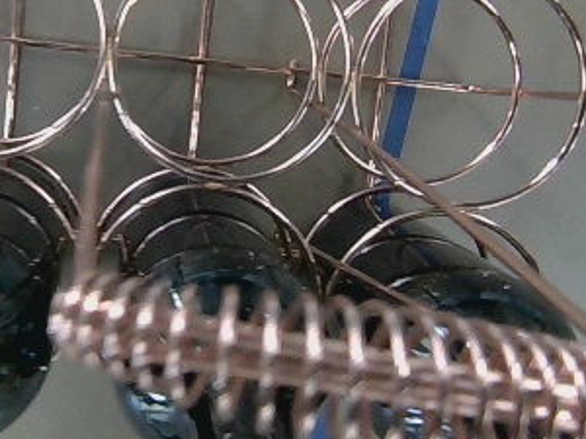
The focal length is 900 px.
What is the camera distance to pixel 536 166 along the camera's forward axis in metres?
0.484

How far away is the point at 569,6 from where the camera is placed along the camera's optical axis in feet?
1.554

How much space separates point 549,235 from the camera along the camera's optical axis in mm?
494

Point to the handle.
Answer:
(383, 358)

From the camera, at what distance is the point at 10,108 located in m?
0.423

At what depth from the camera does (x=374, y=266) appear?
39.0 centimetres

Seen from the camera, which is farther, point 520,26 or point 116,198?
point 520,26

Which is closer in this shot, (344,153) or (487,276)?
(487,276)

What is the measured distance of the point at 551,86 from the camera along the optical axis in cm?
47.8

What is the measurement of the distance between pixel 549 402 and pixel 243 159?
26.0 cm

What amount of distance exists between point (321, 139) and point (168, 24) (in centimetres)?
9.4

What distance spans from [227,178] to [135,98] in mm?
60

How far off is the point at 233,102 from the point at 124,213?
8.1cm

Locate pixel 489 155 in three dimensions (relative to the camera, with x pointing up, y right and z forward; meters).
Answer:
(0.033, 0.099, 0.476)

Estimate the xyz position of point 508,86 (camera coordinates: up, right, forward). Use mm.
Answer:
(68, 109, 474)

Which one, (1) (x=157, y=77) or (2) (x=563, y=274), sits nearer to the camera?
(1) (x=157, y=77)

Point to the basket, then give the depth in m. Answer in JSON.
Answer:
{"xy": [208, 59], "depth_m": 0.436}

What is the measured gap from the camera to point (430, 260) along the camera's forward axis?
37.8 centimetres

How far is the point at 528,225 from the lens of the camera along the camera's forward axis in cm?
49.1
